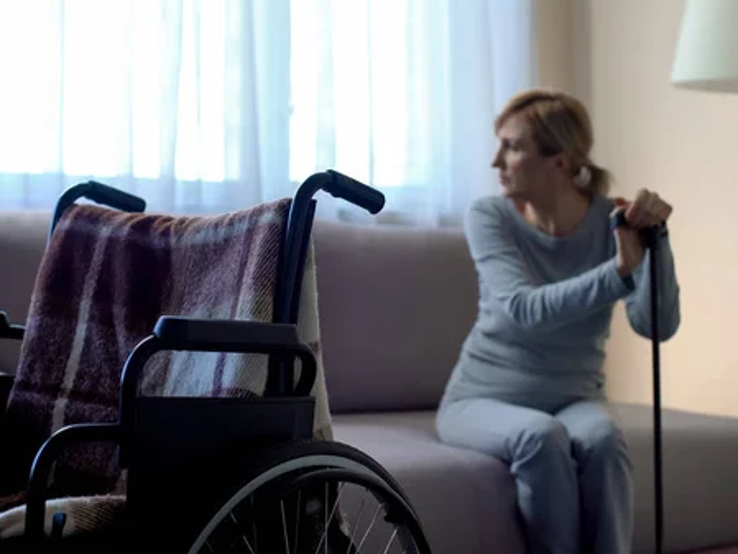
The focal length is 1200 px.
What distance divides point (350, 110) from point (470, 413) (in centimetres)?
107

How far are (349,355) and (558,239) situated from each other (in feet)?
1.73

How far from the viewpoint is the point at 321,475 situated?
1.20 meters

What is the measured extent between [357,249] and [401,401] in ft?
1.15

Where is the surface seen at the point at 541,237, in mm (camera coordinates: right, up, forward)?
(331, 76, 2308)

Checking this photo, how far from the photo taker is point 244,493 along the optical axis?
3.82ft

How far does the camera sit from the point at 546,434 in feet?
6.53

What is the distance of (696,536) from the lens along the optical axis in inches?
89.4

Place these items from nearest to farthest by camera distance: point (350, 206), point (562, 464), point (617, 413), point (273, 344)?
point (273, 344) < point (562, 464) < point (617, 413) < point (350, 206)

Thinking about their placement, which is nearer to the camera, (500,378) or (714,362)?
(500,378)

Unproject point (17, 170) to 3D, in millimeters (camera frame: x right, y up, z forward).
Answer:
(-747, 227, 2550)

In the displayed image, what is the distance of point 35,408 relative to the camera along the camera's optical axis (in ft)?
5.26

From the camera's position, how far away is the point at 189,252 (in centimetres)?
158

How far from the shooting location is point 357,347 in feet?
8.41

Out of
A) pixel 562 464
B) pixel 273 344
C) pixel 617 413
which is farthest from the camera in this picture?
pixel 617 413

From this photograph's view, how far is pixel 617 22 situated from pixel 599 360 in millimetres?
1437

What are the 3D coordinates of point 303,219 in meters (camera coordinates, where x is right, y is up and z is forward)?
(-0.08, 0.07, 1.39)

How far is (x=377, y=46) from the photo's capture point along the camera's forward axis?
305 cm

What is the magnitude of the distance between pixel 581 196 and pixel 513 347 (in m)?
0.34

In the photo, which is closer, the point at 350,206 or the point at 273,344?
the point at 273,344

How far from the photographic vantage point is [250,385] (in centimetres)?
135

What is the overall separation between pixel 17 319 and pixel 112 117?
573mm

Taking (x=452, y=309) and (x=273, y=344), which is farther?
(x=452, y=309)
